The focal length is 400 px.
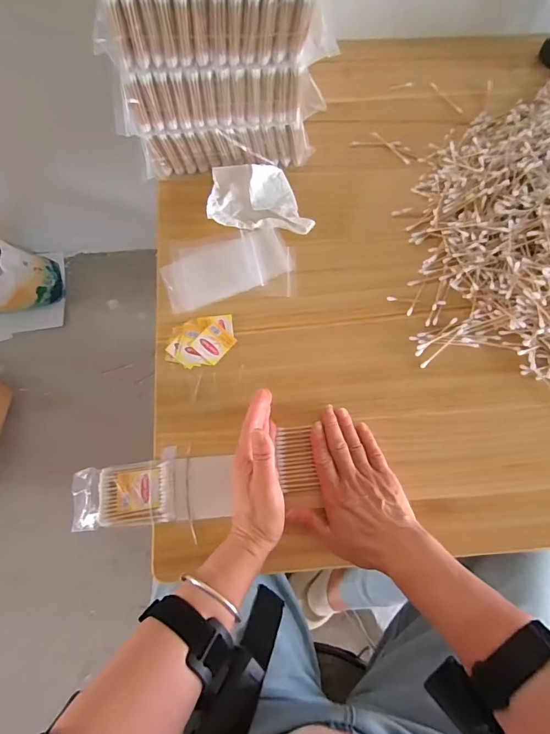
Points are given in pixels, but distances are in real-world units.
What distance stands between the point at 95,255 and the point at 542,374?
51.45 inches

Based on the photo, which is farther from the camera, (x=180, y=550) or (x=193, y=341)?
(x=193, y=341)

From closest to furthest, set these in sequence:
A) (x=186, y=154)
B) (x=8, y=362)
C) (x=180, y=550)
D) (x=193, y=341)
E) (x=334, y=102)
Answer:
(x=180, y=550) < (x=193, y=341) < (x=186, y=154) < (x=334, y=102) < (x=8, y=362)

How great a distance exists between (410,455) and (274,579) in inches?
8.57

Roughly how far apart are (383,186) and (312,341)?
0.890 ft

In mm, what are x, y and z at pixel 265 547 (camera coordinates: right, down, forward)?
(-9, 163, 364)

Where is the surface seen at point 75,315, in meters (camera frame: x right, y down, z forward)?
(-0.646, -0.168, 1.300)

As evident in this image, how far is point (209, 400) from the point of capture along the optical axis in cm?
48.8

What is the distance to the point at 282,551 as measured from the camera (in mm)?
848

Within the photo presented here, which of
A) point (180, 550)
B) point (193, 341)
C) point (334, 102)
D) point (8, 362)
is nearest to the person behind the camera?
point (180, 550)

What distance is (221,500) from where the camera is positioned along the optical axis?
1.458 ft

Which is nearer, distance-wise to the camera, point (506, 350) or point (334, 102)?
point (506, 350)

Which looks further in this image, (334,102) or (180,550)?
(334,102)

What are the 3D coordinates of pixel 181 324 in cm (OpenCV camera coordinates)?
(-12.1, -5.4, 52.0)

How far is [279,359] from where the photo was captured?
1.675ft

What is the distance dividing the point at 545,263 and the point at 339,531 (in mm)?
425

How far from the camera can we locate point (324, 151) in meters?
0.611

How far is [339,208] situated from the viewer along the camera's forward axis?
0.583 meters

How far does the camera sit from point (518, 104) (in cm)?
63.5

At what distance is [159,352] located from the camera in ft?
1.655

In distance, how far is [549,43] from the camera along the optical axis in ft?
2.129

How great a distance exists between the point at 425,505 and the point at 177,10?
578mm

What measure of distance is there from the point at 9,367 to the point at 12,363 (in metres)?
0.016
